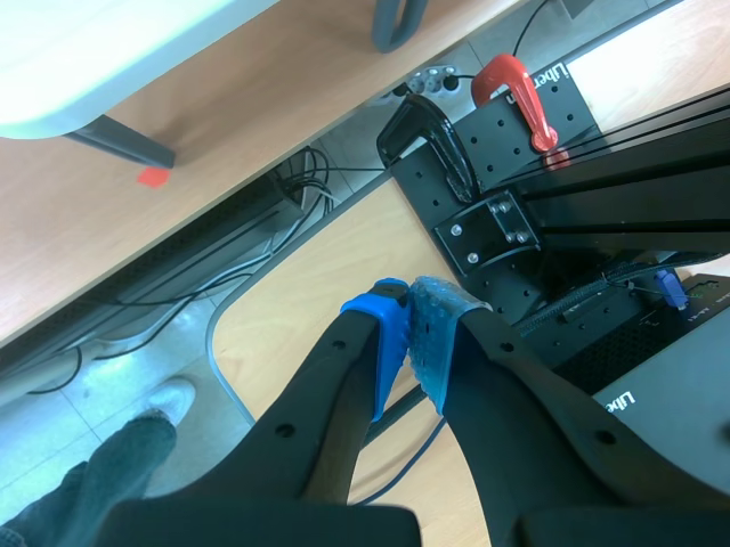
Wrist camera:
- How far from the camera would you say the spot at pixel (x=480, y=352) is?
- I'd say 0.09 meters.
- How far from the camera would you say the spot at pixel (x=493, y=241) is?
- I'd say 0.41 meters.
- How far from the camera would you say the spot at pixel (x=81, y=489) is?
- I'd say 0.80 meters.
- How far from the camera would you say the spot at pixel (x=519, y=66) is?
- I'd say 0.39 meters.
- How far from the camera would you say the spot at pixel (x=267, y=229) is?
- I'd say 0.81 meters.
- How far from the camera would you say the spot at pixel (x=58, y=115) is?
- I'd say 0.21 meters.
